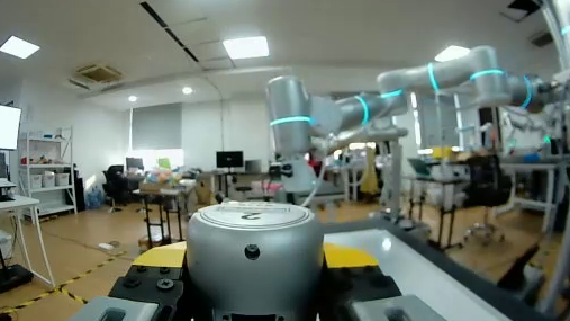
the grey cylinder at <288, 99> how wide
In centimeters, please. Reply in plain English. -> 9.7 centimeters, roughly.
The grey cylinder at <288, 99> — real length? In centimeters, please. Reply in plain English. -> 19.0 centimeters.
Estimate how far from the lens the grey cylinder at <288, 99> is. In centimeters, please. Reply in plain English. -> 56.3 centimeters from the camera.
